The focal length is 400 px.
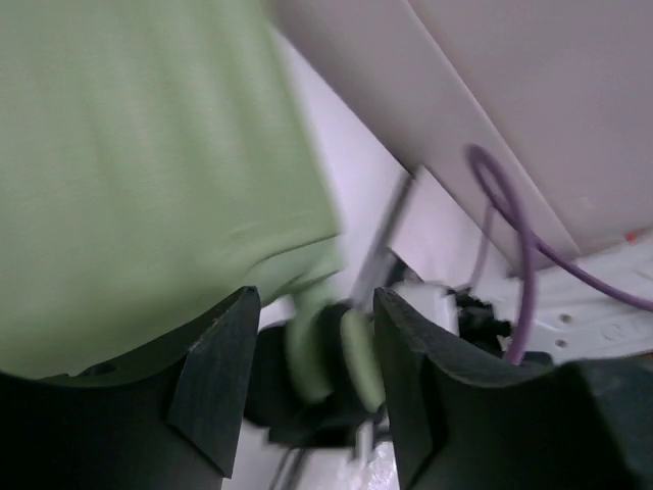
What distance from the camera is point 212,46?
18.0cm

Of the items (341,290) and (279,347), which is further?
(341,290)

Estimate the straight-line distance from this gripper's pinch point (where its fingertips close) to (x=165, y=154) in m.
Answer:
0.08

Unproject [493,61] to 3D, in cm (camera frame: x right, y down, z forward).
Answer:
(21.4, -24.7, 51.7)

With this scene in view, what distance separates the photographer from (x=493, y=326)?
0.32 m

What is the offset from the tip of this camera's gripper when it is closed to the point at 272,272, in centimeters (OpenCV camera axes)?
(-2.0, -0.7, 3.2)

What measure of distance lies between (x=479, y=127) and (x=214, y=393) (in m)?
0.60

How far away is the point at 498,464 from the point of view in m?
0.05

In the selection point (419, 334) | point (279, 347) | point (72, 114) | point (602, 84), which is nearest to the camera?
point (419, 334)

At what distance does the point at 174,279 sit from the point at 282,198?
2.46 inches

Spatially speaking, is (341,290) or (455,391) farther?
(341,290)

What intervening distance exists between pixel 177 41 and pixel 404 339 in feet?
0.52

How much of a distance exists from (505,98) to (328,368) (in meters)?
0.48

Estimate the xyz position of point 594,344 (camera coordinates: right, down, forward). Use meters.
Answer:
(0.199, 0.070, 0.296)

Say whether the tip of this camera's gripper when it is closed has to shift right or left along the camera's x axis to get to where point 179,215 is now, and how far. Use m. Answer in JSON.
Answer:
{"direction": "left", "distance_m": 0.052}

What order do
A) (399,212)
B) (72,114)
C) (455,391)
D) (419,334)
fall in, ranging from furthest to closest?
(399,212), (72,114), (419,334), (455,391)

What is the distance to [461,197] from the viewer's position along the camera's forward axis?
0.70 meters

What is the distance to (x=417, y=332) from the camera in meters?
0.10

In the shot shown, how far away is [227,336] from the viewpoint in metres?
0.10

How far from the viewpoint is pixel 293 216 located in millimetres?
188

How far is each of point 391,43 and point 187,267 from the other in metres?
0.52

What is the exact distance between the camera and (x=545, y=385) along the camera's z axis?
0.04 m

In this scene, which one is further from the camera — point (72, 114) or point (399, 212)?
point (399, 212)

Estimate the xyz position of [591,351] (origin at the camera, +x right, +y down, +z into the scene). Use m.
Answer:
(0.197, 0.076, 0.297)

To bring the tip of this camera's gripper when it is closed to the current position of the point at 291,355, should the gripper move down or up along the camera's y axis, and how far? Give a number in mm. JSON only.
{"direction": "down", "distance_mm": 46}

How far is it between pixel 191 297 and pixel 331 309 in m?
0.11

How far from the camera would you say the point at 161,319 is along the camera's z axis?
0.15 metres
